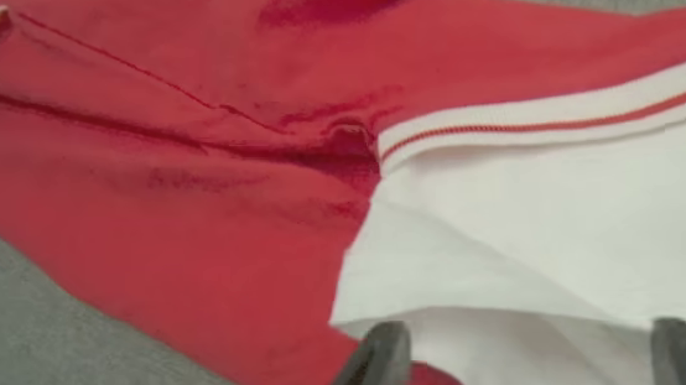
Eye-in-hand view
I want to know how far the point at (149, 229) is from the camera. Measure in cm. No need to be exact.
Maybe 21 cm.
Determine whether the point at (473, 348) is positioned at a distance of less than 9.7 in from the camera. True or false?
True.
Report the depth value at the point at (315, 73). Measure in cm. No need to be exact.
Roughly 20 cm from the viewpoint.
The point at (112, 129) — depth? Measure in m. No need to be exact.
0.25 m from the camera.
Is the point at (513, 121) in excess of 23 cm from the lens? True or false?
False.
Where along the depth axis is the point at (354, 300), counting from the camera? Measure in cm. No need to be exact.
About 13 cm from the camera.
